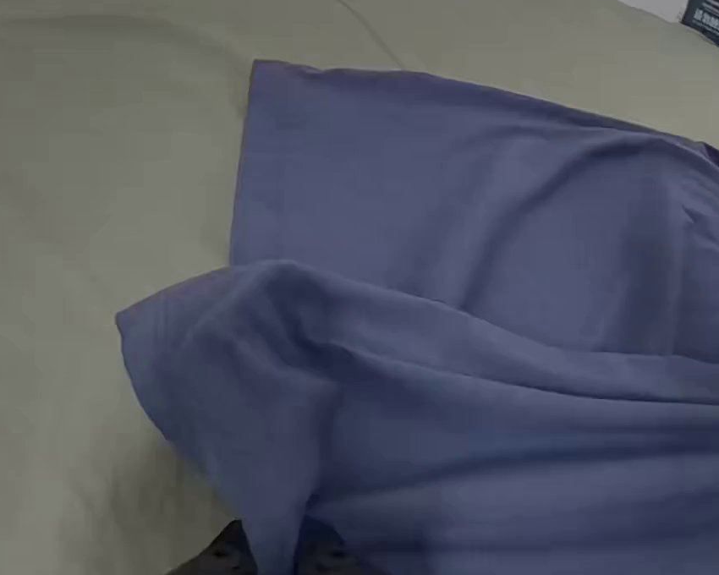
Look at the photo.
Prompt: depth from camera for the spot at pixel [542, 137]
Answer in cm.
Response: The depth is 30.0 centimetres.

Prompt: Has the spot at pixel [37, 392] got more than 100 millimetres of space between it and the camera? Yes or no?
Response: yes

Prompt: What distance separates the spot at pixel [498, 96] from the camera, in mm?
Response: The depth is 324 millimetres.

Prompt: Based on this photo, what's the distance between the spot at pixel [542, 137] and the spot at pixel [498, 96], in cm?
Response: Somewhere around 4.8 centimetres.

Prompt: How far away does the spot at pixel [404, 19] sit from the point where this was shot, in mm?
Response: About 426 millimetres from the camera.

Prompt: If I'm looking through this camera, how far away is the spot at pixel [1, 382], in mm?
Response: Close to 149 millimetres.

